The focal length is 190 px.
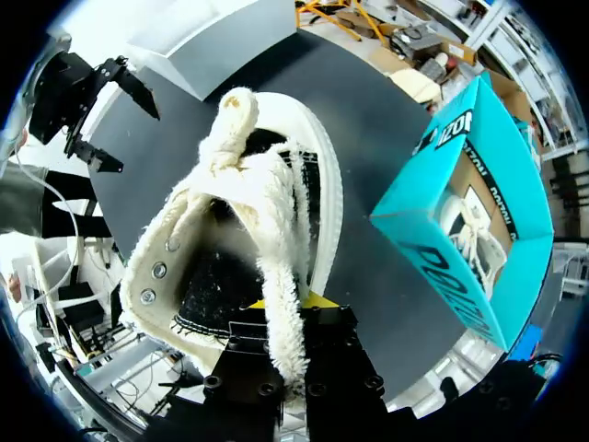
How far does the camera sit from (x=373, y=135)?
29.1 cm

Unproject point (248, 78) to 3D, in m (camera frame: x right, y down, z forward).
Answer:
(-0.095, -0.280, 0.307)

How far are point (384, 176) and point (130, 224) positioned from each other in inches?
19.99

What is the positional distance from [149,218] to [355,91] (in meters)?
0.466

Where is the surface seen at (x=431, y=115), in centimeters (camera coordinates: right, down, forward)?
(28.1, -21.5, 28.8)

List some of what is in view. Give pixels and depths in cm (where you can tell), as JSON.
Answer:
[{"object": "shoebox", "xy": [460, 184], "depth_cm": 27.4}, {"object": "shoe", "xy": [207, 286]}]

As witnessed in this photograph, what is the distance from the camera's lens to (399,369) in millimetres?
275

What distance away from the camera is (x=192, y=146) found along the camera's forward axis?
30.5cm

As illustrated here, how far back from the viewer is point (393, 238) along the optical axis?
26.0cm

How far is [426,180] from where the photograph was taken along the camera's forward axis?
6.42 inches

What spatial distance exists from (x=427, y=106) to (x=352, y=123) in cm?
110.7

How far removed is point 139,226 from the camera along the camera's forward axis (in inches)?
12.05

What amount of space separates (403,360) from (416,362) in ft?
0.143

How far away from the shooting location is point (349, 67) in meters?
0.299

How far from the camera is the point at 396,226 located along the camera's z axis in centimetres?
21.7

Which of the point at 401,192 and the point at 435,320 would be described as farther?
the point at 435,320

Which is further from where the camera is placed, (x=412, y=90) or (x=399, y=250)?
(x=412, y=90)

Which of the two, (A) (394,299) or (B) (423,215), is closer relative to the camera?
(B) (423,215)
